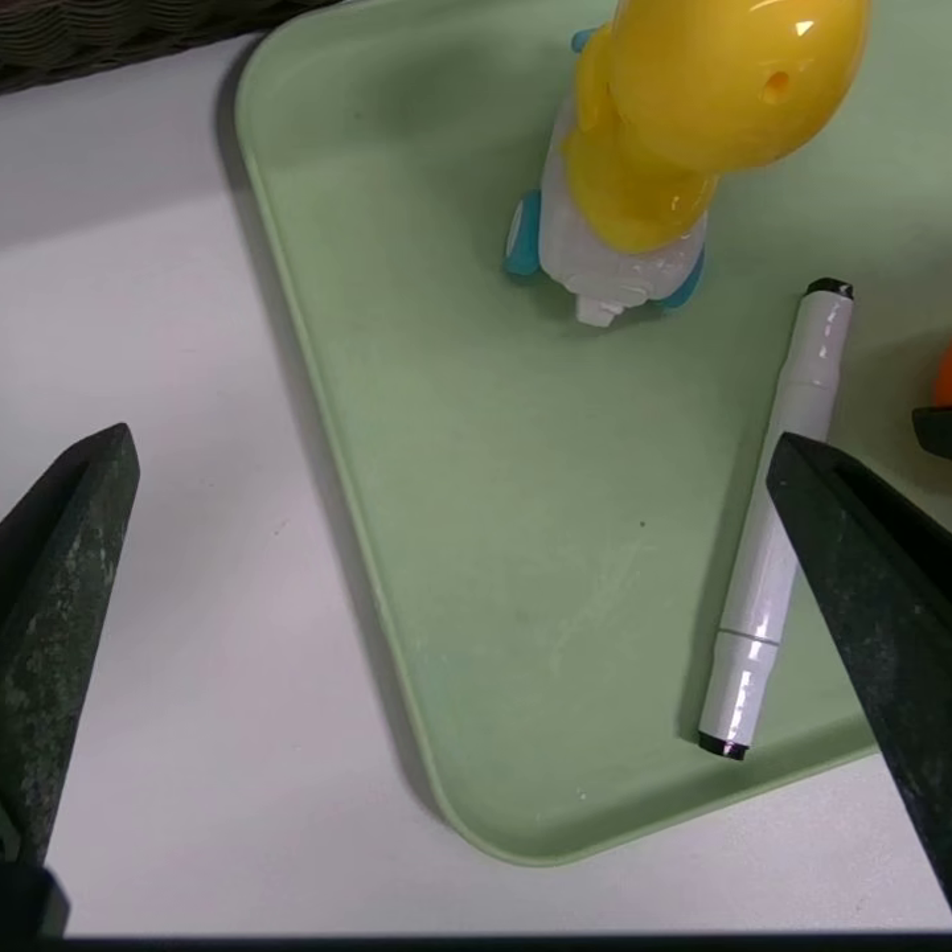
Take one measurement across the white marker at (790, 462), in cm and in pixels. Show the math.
Actual size ~ 15.2 cm
Edge pixels: (719, 754), (835, 280)
Apparent size = sqrt((835 - 719)**2 + (754 - 280)**2) = 488 px
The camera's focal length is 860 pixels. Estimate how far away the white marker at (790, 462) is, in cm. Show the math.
Depth = focal length * actual size / apparent size = 860 * 15.2 / 488 = 26.8 cm
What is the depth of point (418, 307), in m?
0.272
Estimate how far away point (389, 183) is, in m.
0.274
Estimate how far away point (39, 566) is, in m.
0.092
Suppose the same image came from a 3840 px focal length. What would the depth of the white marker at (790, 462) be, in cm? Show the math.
Depth = focal length * actual size / apparent size = 3840 * 15.2 / 488 = 119.6 cm
